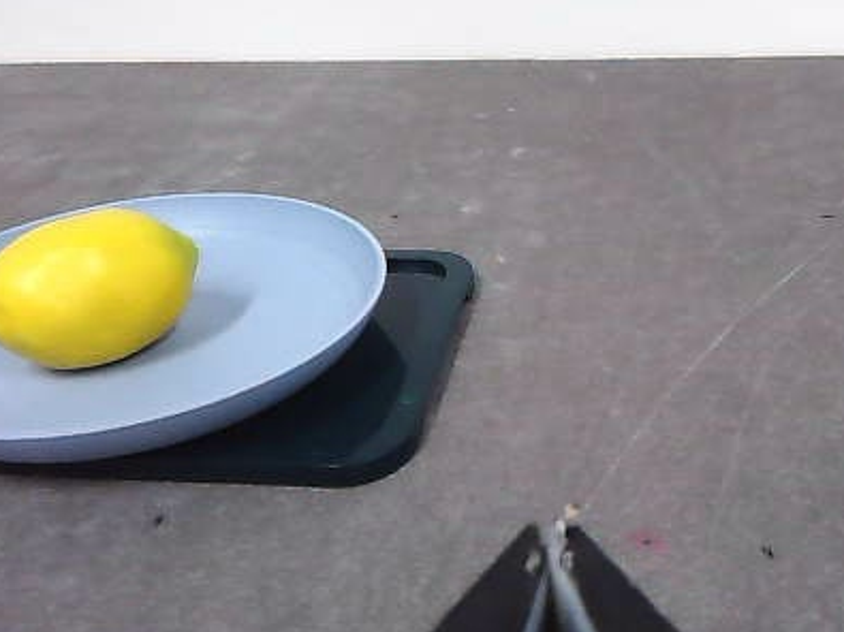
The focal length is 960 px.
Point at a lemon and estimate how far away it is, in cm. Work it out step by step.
Pixel: (86, 287)
Endpoints: (70, 216), (106, 361)
Span in the image = √((106 − 70)² + (361 − 216)²) = 149 px
True span ≈ 5.6 cm
Depth = focal length × true span ÷ span in the image = 960 × 5.6 ÷ 149 = 36.1 cm
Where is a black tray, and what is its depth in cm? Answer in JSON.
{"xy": [351, 425], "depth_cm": 35.1}
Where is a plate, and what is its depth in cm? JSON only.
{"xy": [289, 270], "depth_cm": 43.2}
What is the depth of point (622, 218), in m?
0.508
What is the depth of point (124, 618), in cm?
28.6
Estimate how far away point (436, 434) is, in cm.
35.6
